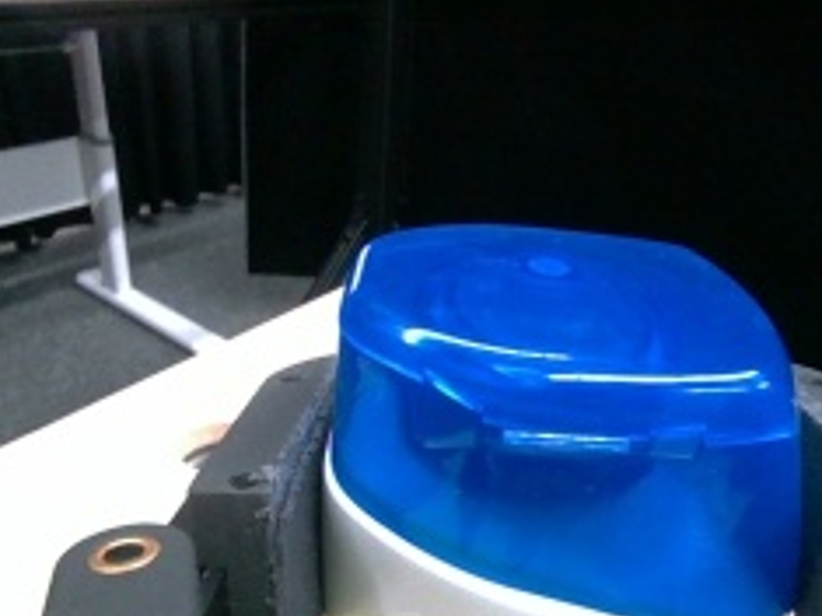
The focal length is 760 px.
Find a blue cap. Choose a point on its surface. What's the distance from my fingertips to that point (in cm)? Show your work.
Where the fingertips would meet: pixel (544, 411), depth ≈ 11.4 cm
Blue cap: pixel (568, 418), depth ≈ 7.0 cm
Ahead = object depth - fingertip depth = 7.0 - 11.4 = -4.4 cm
Right of the fingertips ≈ -0.1 cm
Down from the fingertips ≈ -0.2 cm
Straight-line distance = sqrt(ahead^2 + right^2 + down^2) = sqrt((-4.4)^2 + (-0.1)^2 + (-0.2)^2) = 4.4 cm
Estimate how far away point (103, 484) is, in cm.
40.5
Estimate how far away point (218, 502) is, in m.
0.07
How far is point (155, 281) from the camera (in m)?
1.85
